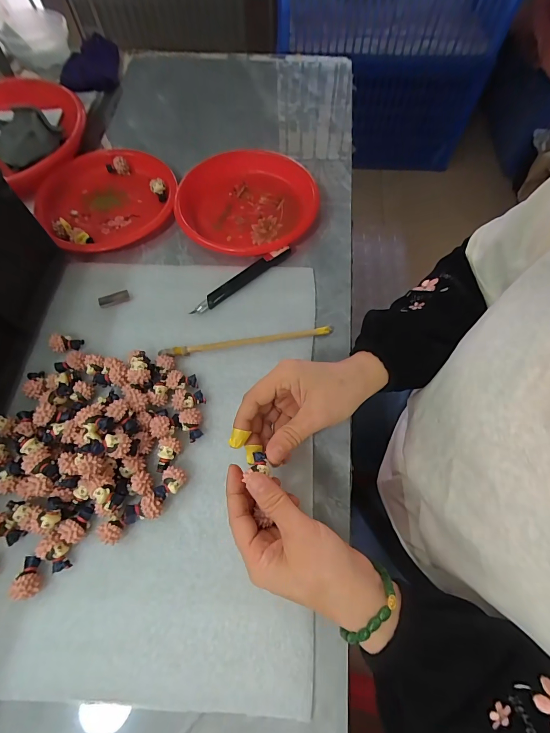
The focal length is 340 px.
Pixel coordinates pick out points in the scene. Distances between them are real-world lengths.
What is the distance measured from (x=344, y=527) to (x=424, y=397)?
136mm

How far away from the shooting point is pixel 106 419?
0.964 feet

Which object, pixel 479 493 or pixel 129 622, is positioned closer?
pixel 479 493

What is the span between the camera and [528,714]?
191 mm

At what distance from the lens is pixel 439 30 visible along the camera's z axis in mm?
1271

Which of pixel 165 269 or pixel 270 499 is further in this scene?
pixel 165 269

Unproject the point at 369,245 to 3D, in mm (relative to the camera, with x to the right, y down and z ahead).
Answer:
(287, -369, 1040)

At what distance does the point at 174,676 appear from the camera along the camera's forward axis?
0.253 m

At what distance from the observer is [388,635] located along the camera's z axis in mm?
206

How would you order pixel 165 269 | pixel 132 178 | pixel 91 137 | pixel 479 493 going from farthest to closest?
pixel 91 137
pixel 132 178
pixel 165 269
pixel 479 493

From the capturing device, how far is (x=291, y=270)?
16.07 inches

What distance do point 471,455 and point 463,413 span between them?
1.22 inches

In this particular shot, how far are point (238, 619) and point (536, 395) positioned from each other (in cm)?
26.8

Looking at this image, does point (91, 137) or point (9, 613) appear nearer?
point (9, 613)

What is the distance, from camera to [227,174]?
1.548 feet

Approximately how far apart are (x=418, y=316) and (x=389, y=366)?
0.199ft

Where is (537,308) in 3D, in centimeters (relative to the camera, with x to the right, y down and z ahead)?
(16.8, -3.7, 21.9)

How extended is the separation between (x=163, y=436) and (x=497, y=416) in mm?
265

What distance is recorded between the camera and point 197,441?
32.4 cm

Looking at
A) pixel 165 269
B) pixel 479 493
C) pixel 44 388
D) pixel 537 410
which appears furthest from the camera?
pixel 165 269

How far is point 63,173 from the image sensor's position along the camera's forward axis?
47.1 centimetres

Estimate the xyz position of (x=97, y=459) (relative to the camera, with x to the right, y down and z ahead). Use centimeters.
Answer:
(-14.4, 7.5, 27.8)

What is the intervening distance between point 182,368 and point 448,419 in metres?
0.254
